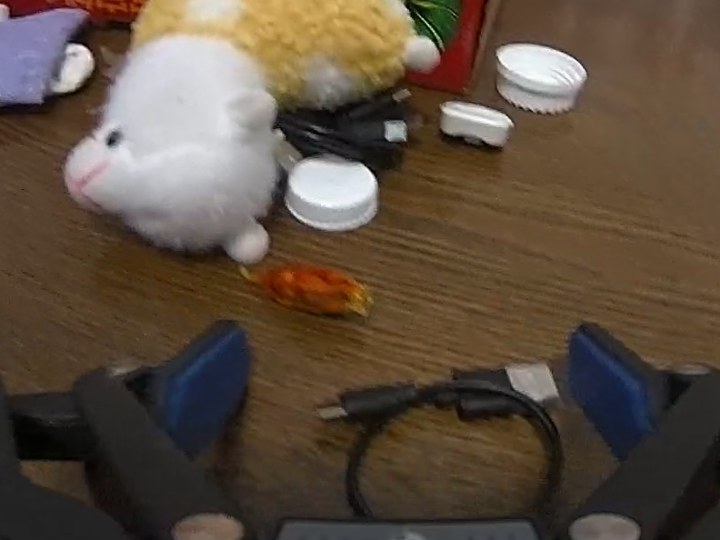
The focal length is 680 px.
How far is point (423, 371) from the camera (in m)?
0.172
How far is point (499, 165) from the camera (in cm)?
25.8
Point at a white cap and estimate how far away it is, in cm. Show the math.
Location: (536, 78)
Edge pixels: (497, 65), (578, 92)
Span in the image = sqrt((578 - 497)**2 + (92 - 65)**2) = 85 px
Physical span ~ 3.8 cm
Depth = focal length * physical span / span in the image = 680 * 3.8 / 85 = 30.4 cm
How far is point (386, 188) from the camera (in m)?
0.237
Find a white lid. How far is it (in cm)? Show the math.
Location: (329, 193)
Edge pixels: (286, 194), (377, 194)
Span in the image = 377 - 286 = 91 px
Physical span ~ 2.9 cm
Depth = focal length * physical span / span in the image = 680 * 2.9 / 91 = 21.7 cm
